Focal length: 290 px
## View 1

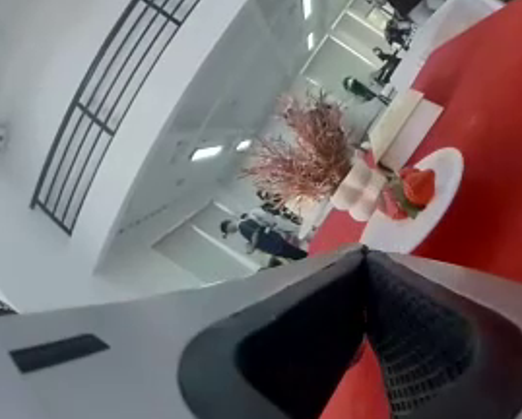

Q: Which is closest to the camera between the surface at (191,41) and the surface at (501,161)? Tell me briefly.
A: The surface at (501,161) is the nearer one.
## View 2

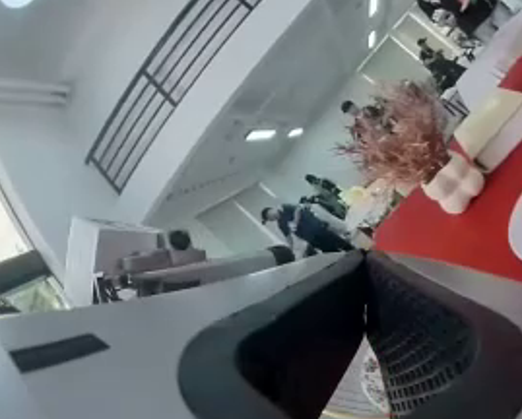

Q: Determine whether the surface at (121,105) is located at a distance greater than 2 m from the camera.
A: Yes.
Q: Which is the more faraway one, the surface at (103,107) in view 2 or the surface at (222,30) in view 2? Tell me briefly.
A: the surface at (103,107) in view 2
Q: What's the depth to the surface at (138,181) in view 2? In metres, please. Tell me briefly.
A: I'd estimate 3.9 m.
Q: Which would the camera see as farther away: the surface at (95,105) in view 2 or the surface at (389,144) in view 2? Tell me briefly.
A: The surface at (95,105) in view 2 is further.
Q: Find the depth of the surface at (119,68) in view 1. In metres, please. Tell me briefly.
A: Estimated at 3.3 m.
